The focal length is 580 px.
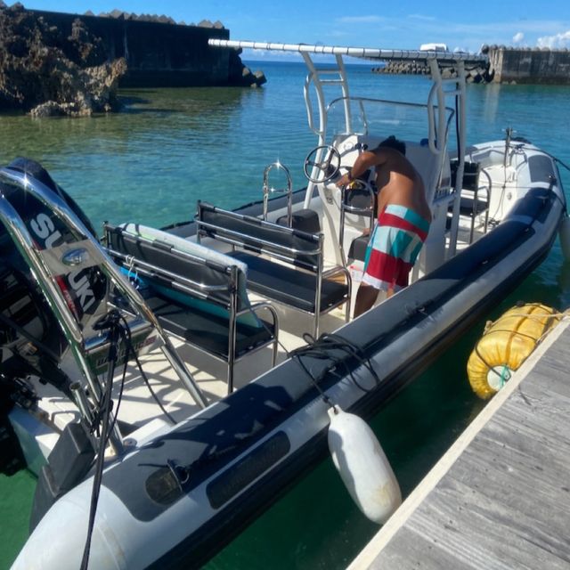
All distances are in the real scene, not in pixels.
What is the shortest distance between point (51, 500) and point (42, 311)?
0.75 meters

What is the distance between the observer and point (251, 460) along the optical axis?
2.37m

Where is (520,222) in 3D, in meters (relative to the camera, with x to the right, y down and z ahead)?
(1.97, -0.52, 4.87)

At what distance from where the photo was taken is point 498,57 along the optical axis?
140 feet

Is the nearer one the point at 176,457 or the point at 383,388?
the point at 176,457

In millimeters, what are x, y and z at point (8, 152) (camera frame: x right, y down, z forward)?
(-6277, -3002, 13219)

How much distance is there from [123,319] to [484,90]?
133 ft

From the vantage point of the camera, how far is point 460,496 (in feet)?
7.06

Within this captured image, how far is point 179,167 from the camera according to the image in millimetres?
12164

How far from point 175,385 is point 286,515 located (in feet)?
2.99

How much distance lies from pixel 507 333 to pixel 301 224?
5.76ft

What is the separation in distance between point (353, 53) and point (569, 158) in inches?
480

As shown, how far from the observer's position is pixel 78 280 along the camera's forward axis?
2.12 meters

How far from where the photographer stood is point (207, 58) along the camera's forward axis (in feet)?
117

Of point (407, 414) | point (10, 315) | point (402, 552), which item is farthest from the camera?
point (407, 414)

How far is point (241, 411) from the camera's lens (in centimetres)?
247

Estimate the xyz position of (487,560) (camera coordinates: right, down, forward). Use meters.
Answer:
(0.67, 0.91, 1.92)

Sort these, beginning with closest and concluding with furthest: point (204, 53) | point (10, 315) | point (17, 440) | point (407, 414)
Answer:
point (10, 315), point (17, 440), point (407, 414), point (204, 53)

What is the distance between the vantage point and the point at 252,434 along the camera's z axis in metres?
2.42

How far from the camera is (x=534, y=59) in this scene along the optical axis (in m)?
42.0

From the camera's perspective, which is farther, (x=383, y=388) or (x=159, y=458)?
(x=383, y=388)

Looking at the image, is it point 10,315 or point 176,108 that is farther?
point 176,108

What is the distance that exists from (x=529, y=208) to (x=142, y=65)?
3222 centimetres
